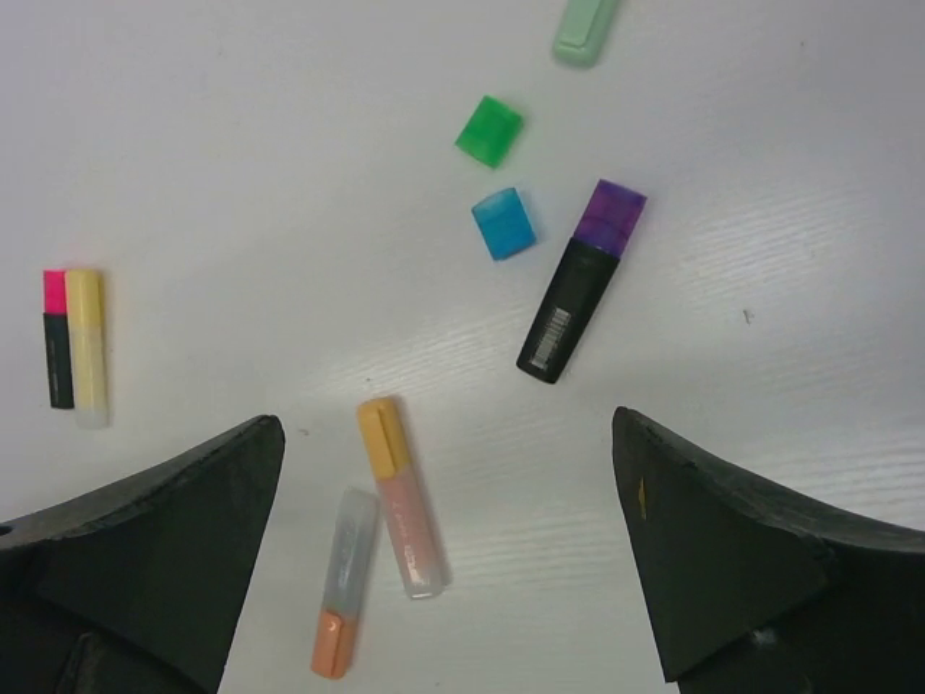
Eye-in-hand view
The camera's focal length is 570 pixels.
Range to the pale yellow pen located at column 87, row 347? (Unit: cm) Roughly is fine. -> 41 cm
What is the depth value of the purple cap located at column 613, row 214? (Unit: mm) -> 277 mm
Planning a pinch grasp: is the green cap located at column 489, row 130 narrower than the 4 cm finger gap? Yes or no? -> yes
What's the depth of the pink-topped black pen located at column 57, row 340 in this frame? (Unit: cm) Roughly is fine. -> 42 cm
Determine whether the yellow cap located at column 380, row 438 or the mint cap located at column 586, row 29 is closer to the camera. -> the mint cap
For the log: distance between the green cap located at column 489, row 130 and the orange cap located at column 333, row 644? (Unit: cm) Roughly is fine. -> 31 cm
